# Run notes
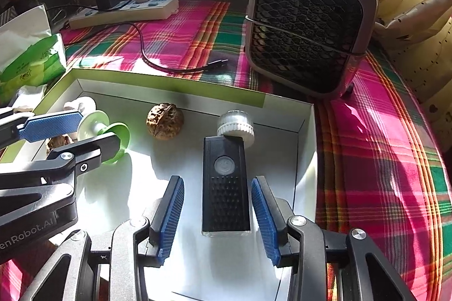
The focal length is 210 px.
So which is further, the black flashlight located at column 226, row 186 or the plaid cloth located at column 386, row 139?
the plaid cloth
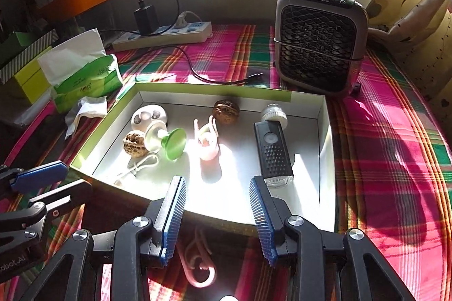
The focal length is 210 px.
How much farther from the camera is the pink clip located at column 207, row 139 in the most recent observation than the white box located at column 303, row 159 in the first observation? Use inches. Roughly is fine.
3 in
